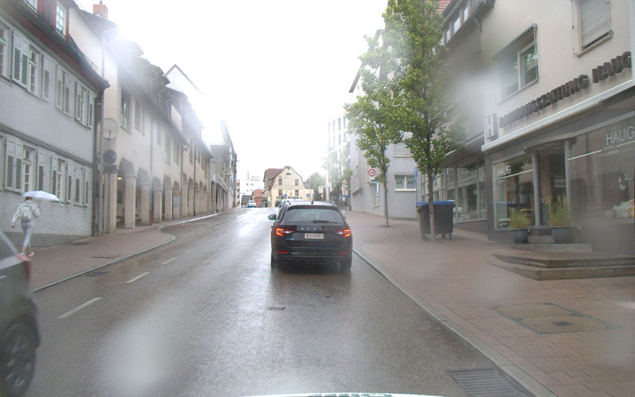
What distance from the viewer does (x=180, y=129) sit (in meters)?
42.8

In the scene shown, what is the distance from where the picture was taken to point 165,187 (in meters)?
38.5

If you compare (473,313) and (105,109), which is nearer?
(473,313)

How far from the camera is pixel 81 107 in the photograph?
65.8 ft

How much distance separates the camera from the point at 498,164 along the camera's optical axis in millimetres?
17562

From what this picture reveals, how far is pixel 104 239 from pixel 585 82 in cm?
1711

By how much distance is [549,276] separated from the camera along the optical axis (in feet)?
31.4

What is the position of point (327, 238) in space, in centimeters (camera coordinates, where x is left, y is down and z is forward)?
(-10, 82, 1062)

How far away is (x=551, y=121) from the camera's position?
13.9m

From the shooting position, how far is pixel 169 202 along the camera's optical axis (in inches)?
1516

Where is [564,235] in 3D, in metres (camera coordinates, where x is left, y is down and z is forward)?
(-5.73, 0.90, 12.67)

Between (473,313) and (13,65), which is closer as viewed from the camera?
(473,313)

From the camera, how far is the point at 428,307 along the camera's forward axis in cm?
772

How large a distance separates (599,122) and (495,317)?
7.45 meters

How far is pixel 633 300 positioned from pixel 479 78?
12807mm

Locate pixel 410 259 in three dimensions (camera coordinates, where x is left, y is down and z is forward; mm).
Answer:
(-2175, 1509, 13202)

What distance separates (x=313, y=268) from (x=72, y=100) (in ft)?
43.1

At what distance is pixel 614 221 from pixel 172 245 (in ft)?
46.7

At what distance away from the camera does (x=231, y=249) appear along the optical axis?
16.5m

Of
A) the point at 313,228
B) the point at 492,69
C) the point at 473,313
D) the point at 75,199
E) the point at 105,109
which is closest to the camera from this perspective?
the point at 473,313

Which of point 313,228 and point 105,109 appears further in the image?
point 105,109

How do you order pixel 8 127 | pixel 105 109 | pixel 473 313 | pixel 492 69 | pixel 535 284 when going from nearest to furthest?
1. pixel 473 313
2. pixel 535 284
3. pixel 8 127
4. pixel 492 69
5. pixel 105 109

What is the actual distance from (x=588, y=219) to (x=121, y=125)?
20.7 meters
